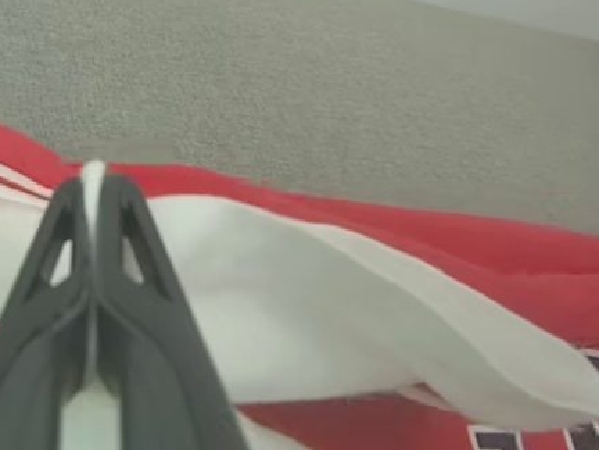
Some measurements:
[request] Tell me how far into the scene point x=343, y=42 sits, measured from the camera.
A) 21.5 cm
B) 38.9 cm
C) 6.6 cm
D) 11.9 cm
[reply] B
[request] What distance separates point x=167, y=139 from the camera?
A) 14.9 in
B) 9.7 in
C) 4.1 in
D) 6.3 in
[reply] B
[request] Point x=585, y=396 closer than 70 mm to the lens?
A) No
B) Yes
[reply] A
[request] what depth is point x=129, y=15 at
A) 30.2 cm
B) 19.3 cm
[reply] A
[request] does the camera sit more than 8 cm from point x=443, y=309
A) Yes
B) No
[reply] A
